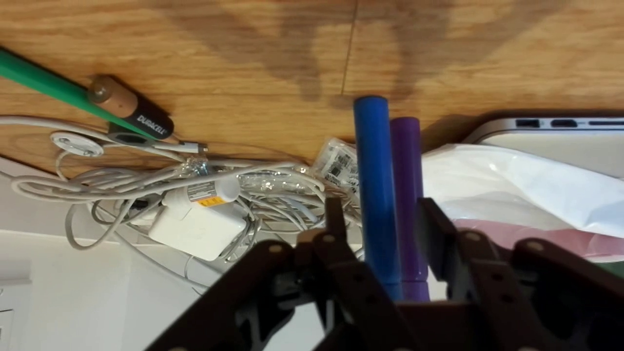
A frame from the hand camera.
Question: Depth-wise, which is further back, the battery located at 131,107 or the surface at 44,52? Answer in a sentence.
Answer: Comparing how far the battery located at 131,107 and the surface at 44,52 are from the camera, the farther is the battery located at 131,107.

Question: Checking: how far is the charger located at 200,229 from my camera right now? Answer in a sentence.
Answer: The camera is separated from the charger located at 200,229 by 33 cm.

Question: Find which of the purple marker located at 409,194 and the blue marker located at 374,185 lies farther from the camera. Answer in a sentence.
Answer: Of the purple marker located at 409,194 and the blue marker located at 374,185, the more remote from the camera is the purple marker.

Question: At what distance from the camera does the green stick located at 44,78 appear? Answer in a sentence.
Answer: The estimated depth of the green stick located at 44,78 from the camera is 15 cm.

